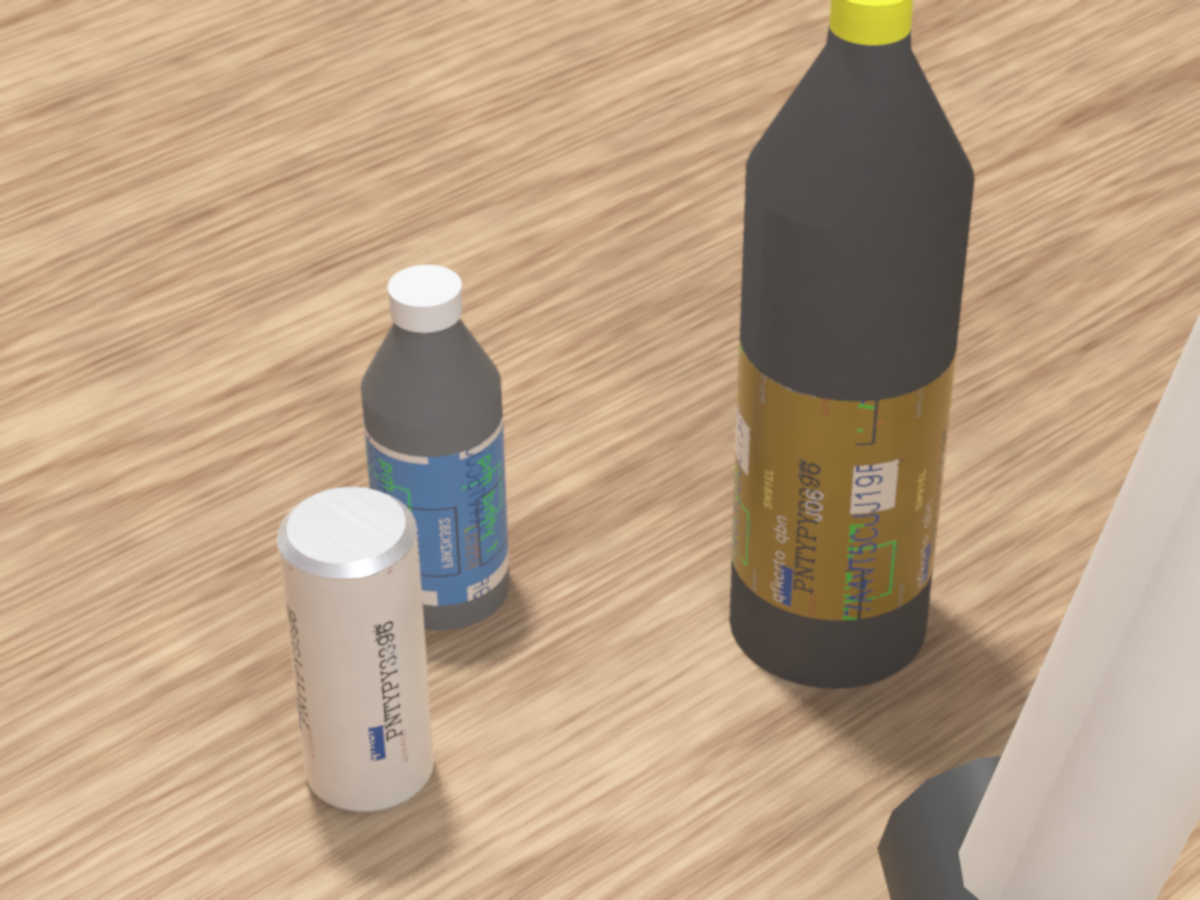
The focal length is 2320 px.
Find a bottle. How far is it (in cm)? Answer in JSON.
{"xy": [846, 358], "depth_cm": 89.5}
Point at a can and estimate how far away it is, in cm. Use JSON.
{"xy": [357, 647], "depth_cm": 88.7}
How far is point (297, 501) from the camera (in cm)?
110.6
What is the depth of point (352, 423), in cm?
115.4
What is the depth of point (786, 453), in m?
0.934
